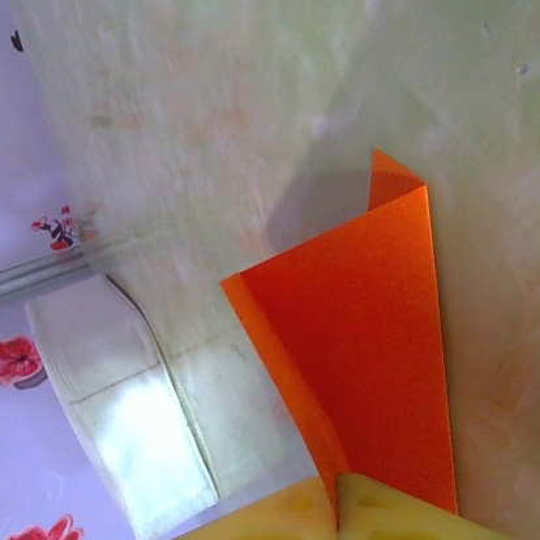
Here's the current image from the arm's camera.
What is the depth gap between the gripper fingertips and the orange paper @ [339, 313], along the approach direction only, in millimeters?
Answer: 27
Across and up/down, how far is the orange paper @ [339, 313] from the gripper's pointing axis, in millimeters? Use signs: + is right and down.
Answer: 1, -25
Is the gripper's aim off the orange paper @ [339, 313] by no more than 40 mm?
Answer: Yes
